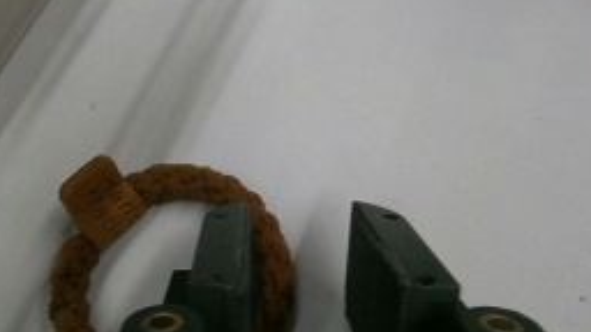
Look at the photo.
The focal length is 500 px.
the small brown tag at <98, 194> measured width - 13 mm
